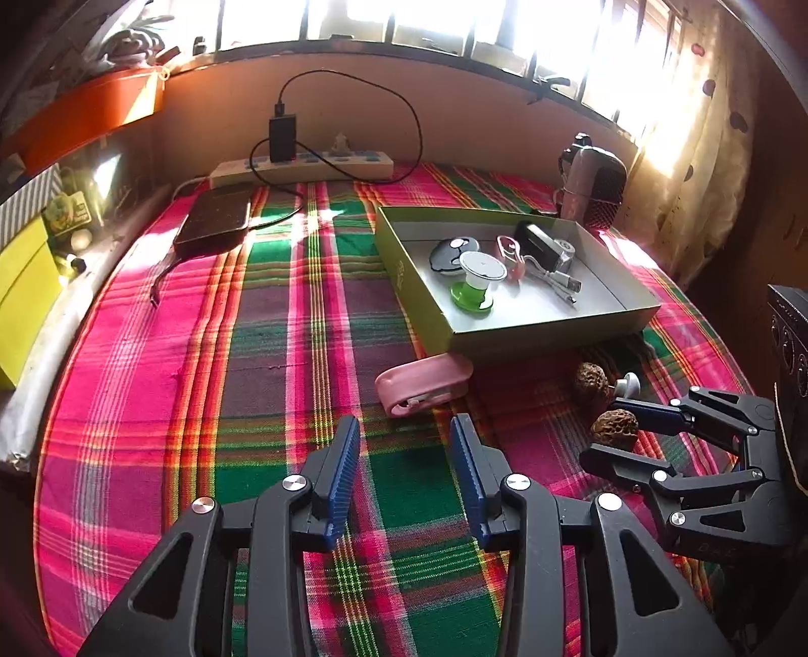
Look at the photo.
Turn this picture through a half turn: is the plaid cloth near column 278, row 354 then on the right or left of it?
Right.

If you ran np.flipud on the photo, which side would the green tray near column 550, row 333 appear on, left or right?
Right.

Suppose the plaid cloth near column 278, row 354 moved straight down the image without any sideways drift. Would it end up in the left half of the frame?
Yes.

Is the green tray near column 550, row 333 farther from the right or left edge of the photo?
Left.

